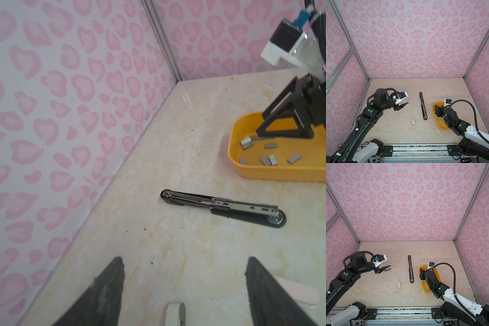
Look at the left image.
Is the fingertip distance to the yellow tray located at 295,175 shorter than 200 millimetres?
No
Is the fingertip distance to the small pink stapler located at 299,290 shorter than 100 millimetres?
No
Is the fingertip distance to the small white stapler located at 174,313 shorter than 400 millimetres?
Yes
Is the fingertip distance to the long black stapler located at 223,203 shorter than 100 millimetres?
No
